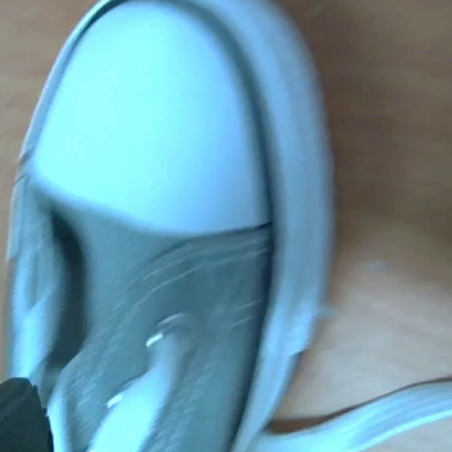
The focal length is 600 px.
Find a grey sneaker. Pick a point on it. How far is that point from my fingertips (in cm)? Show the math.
Where the fingertips would meet: pixel (268, 411), depth ≈ 9.5 cm
Grey sneaker: pixel (171, 214), depth ≈ 12.8 cm
Forward = object depth - fingertip depth = 12.8 - 9.5 = 3.3 cm
Right of the fingertips ≈ -2.0 cm
Down from the fingertips ≈ -3.1 cm
Total distance = √(forward² + right² + down²) = √(3.3² + (-2.0)² + (-3.1)²) = 4.9 cm
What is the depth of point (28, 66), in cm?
19.6
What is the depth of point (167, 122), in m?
0.129
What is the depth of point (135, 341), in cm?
12.7
